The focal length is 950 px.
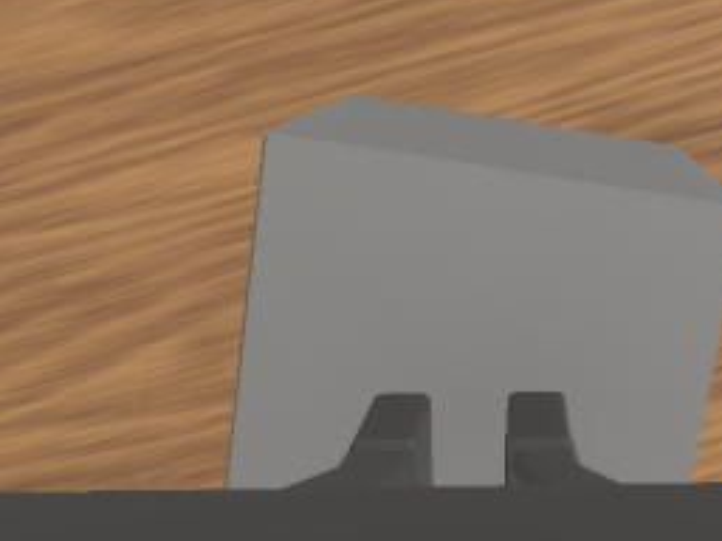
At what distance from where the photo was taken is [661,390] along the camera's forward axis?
0.556ft

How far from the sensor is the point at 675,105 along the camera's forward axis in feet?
0.769

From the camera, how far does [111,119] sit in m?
0.263

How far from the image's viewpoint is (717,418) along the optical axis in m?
0.254

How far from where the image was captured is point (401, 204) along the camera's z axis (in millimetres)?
169

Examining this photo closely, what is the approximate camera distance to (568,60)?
23.7 cm

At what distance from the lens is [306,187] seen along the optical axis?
17.2 centimetres

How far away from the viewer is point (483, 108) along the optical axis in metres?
0.244
